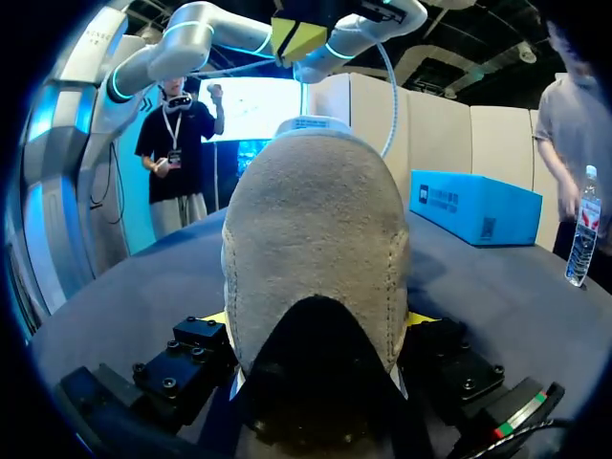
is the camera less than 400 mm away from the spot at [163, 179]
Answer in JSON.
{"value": false}
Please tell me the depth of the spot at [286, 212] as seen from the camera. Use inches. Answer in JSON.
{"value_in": 3.0}
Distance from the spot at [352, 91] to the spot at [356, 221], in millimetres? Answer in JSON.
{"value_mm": 1919}
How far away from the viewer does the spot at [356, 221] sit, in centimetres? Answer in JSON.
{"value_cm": 7.7}
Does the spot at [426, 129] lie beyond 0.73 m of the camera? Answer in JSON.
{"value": true}
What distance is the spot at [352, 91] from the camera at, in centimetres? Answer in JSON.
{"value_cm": 146.4}
